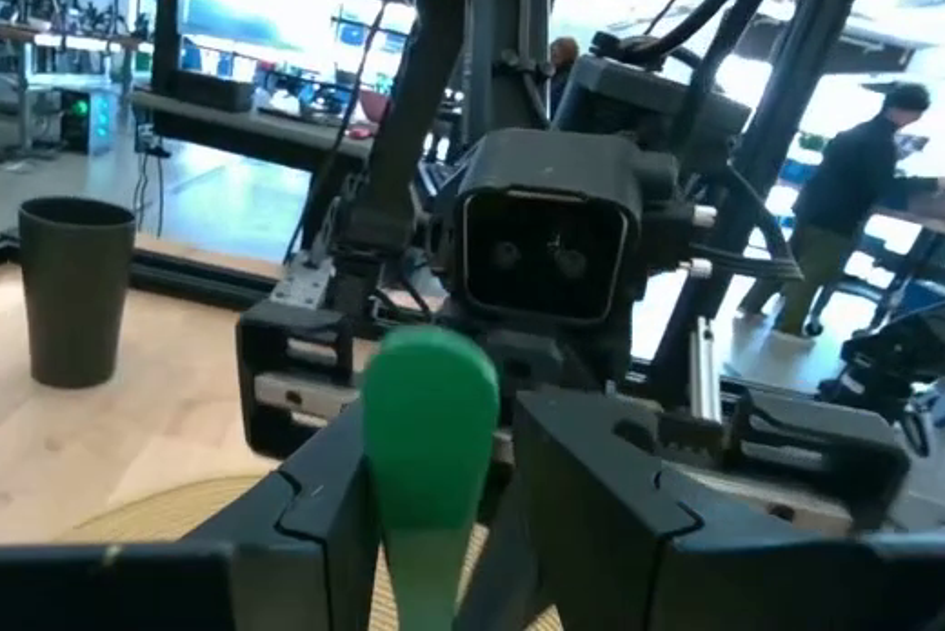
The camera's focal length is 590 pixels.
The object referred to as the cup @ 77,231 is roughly 141 millimeters long.
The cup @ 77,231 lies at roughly 392 millimeters from the camera.
